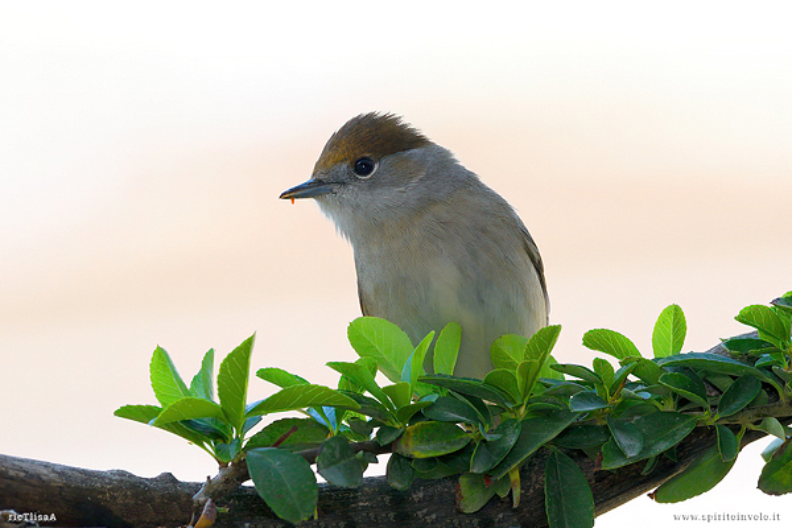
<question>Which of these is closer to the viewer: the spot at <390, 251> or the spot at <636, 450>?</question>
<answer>The spot at <636, 450>.</answer>
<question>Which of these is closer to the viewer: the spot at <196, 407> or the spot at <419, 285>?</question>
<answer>The spot at <196, 407>.</answer>
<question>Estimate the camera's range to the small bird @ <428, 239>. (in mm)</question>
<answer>223 millimetres.</answer>
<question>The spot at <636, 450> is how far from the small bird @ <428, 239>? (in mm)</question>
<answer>83 millimetres.</answer>
